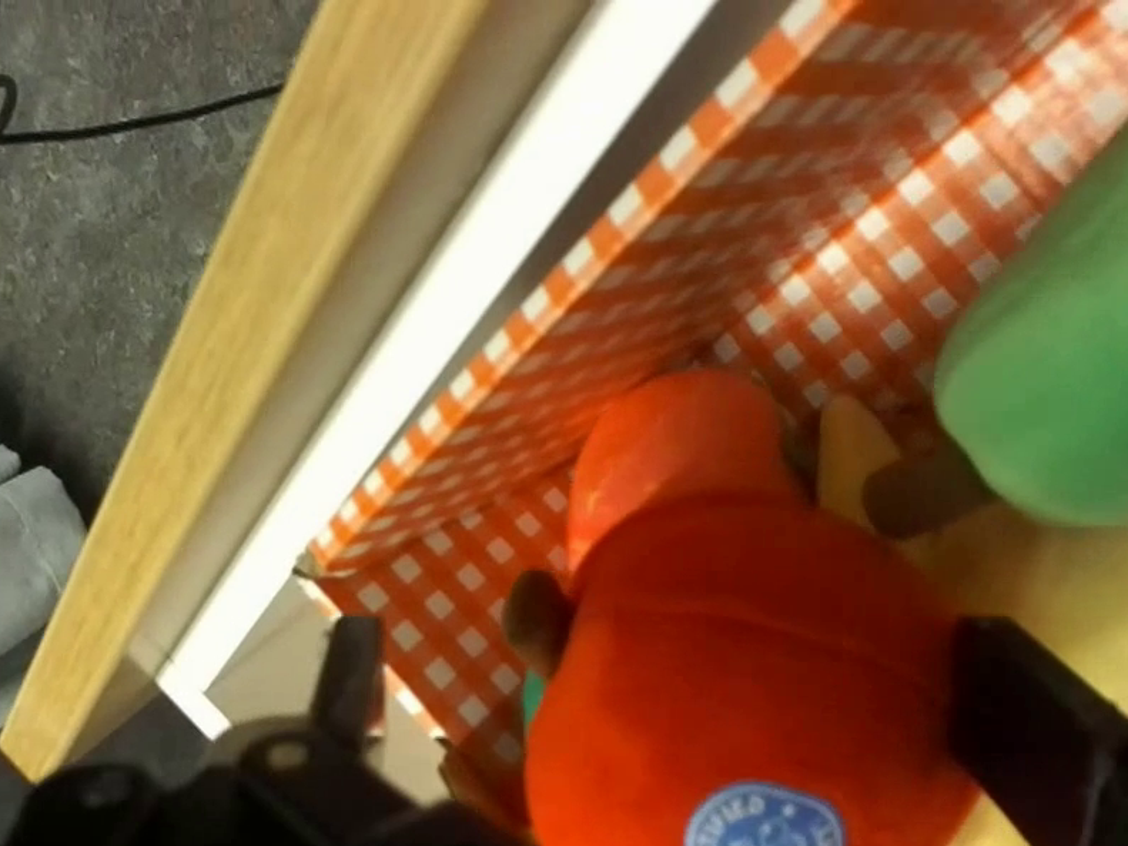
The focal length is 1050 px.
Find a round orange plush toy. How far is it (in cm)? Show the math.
Location: (736, 753)
Edges: (568, 635), (952, 621)
Apparent size = sqrt((952 - 568)^2 + (635 - 621)^2) = 384 px
True size: about 5.7 cm
Distance = focal length * true size / apparent size = 1050 * 5.7 / 384 = 15.6 cm
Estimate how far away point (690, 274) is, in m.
0.172
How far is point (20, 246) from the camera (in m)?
1.553
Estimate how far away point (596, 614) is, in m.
0.161
